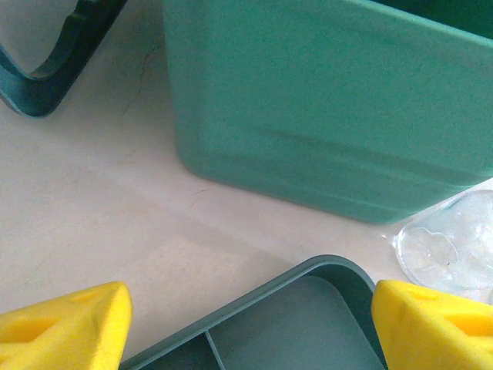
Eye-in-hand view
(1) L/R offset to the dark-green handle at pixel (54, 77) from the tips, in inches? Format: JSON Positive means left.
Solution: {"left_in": 4.3}
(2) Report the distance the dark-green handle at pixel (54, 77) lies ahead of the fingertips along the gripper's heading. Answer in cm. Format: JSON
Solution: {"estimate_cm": 10.4}
